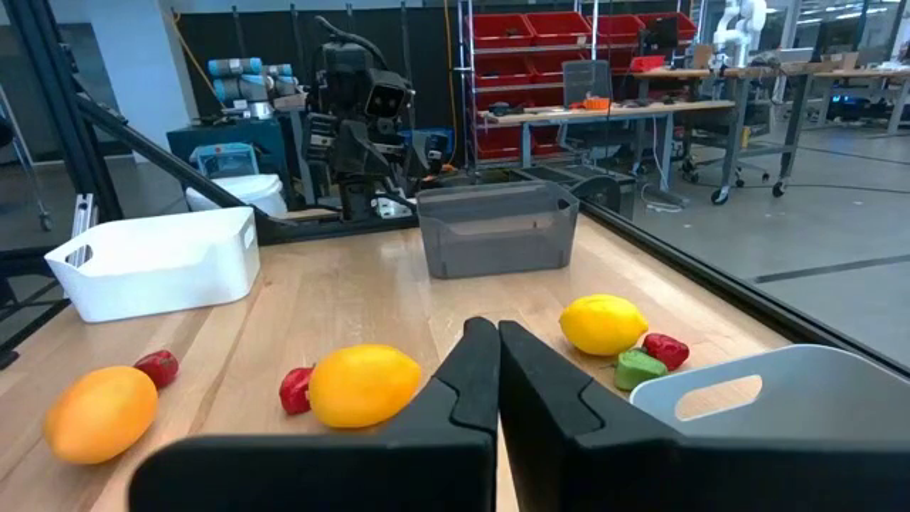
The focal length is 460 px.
**Question:** With a forward move of 9 centimeters, do the fingertips end up beyond where they'd be level with the orange-yellow fruit seen at x=100, y=417?
**Answer:** Nope.

**Question:** Which side of the white basket seen at x=829, y=397 is the red berry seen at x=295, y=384 on in the image, left or right?
**Answer:** Left.

**Question:** Hey, the gripper's getting a bit close to the orange-yellow fruit seen at x=100, y=417 — which way should it scoot sideways to back off?
**Answer:** Right.

**Question:** To avoid the orange-yellow fruit seen at x=100, y=417, does the gripper need to move down or up in the image?
**Answer:** Up.

